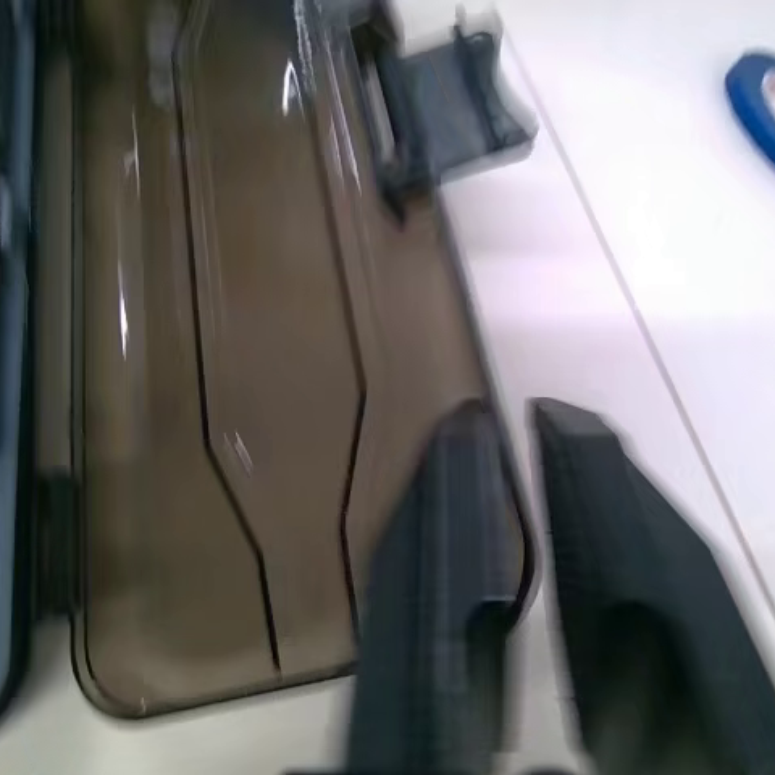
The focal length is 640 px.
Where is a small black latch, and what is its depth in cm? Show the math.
Location: (412, 108)
Endpoints: (366, 117), (496, 70)
Span in the image = sqrt((496 - 366)^2 + (117 - 70)^2) = 138 px
True span: about 3.0 cm
Distance = focal length * true span / span in the image = 640 * 3.0 / 138 = 13.9 cm
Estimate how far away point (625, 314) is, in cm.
25.5
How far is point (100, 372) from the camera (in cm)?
13.1
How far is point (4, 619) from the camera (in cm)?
10.8
